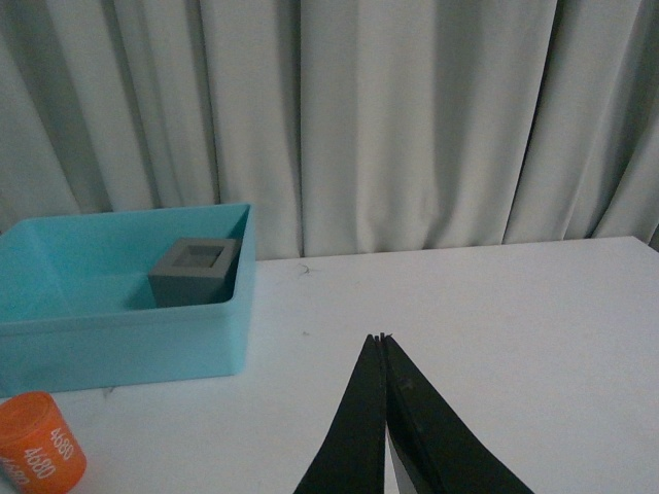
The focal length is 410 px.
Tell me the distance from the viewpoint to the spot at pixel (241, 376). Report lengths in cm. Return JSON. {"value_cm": 44.7}
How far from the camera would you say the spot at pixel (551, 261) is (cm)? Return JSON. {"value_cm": 62.4}
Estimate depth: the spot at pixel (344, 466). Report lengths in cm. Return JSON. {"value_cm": 6.1}
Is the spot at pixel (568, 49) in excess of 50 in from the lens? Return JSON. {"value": false}
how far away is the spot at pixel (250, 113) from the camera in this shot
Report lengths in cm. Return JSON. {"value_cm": 52.0}
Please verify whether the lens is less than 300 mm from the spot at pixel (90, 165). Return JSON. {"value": false}
